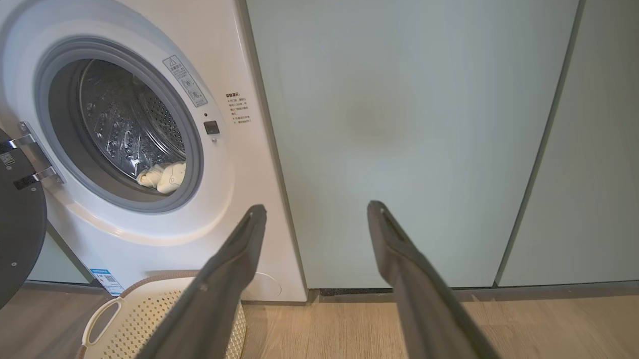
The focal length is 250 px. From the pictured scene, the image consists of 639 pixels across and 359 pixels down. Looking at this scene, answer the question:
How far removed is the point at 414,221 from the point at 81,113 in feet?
2.392

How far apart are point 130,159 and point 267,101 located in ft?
1.436

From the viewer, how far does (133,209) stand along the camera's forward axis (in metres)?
0.534

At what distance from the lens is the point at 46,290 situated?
816 millimetres

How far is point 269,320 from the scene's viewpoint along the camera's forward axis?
24.18 inches

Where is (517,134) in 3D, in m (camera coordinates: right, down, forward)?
(0.304, -0.070, 0.372)

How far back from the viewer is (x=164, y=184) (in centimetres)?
56.0

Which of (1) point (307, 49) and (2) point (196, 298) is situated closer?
(2) point (196, 298)

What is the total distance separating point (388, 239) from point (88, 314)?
40.80 inches

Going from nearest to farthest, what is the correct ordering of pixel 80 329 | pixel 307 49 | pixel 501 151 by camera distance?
pixel 307 49 < pixel 501 151 < pixel 80 329

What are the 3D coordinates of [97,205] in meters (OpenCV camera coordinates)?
(-0.501, 0.058, 0.535)

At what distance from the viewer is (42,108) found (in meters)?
0.423

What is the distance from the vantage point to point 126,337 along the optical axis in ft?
1.760

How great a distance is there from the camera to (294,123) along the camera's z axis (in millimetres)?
384

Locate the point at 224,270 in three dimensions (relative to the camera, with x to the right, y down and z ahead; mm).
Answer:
(-28, 27, 72)

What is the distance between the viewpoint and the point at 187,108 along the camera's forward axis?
15.83 inches

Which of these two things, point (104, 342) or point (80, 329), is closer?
point (104, 342)

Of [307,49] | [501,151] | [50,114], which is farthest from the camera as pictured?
[50,114]

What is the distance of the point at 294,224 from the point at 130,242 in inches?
15.99

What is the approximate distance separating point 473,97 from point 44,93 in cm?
71.6

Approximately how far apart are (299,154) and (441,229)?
0.308 metres

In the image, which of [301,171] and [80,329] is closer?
[301,171]

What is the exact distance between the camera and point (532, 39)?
30.9cm
